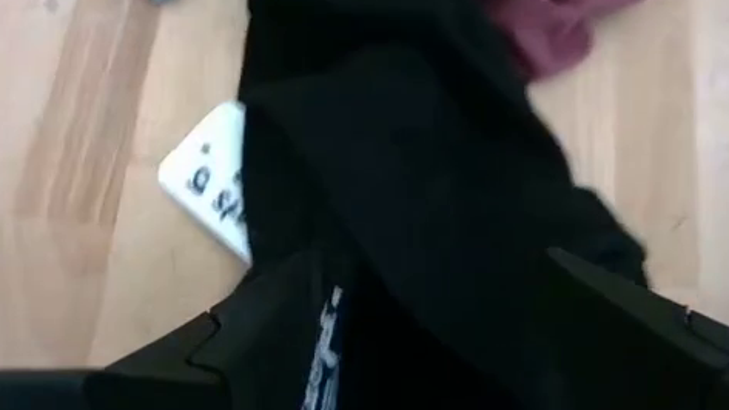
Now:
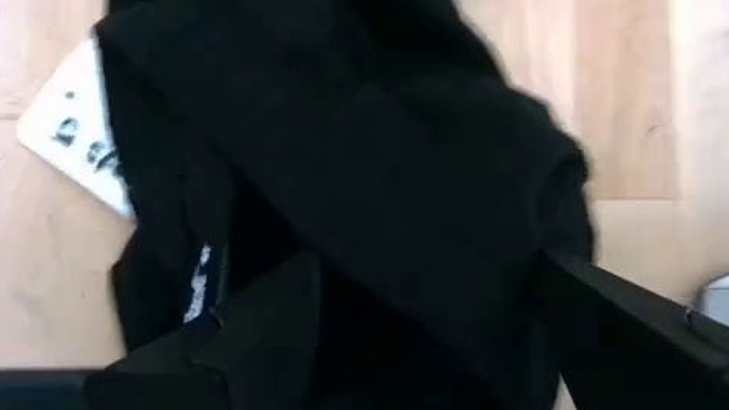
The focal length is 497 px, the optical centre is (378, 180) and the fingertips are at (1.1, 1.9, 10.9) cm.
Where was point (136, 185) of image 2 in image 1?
[259, 231]
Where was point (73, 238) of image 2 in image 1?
[192, 272]
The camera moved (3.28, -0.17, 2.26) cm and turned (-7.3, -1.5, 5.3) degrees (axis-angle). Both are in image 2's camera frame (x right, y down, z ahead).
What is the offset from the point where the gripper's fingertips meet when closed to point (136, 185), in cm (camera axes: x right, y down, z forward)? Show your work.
Same point in image 1: (259, 231)
Lens distortion: small
Without the rotation = (259, 231) rotated by (7.3, 1.5, -5.3) degrees = (276, 178)
Parallax in x = 276 - 136 = 140 px
Pixels from centre = 276 - 378 = -102 px
Depth = (focal length * move right - pixels from centre * move ahead) / parallax = (497 * 3.28 - (-102) * 2.26) / 140 = (1630.16 - (-230.52)) / 140 = 1860.68 / 140 = 13.3 cm
Right of the camera = (x - centre x) * depth / focal length = (136 - 378) * 13.3 / 497 = -6.5 cm
Down from the camera = (y - centre y) * depth / focal length = (185 - 180) * 13.3 / 497 = 0.1 cm
Offset = (right, down, depth) - fingertips = (-6.5, 0.1, 13.3) - (1.1, 1.9, 10.9) = (-7.6, -1.8, 2.4) cm
Between the fingers? no
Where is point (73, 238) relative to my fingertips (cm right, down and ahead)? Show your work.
Same point in image 1: (192, 272)
Lens distortion: small
Without the rotation = (192, 272) rotated by (7.3, 1.5, -5.3) degrees = (216, 223)
Parallax in x = 216 - 73 = 143 px
Pixels from centre = 216 - 378 = -162 px
Depth = (focal length * move right - pixels from centre * move ahead) / parallax = (497 * 3.28 - (-162) * 2.26) / 143 = (1630.16 - (-366.12)) / 143 = 1996.28 / 143 = 14.0 cm
Right of the camera = (x - centre x) * depth / focal length = (73 - 378) * 14.0 / 497 = -8.6 cm
Down from the camera = (y - centre y) * depth / focal length = (238 - 180) * 14.0 / 497 = 1.6 cm
Offset = (right, down, depth) - fingertips = (-8.6, 1.6, 14.0) - (1.1, 1.9, 10.9) = (-9.7, -0.3, 3.1) cm
Between the fingers? no
